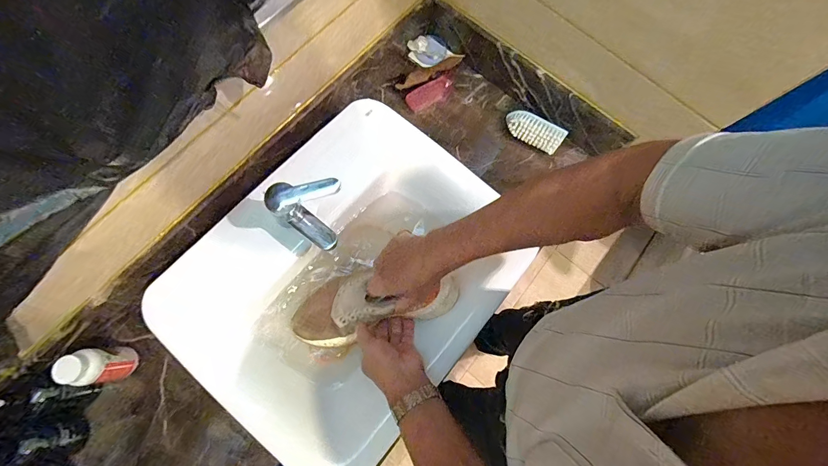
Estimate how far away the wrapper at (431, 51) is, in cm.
84.3
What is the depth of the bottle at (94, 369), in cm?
59.5
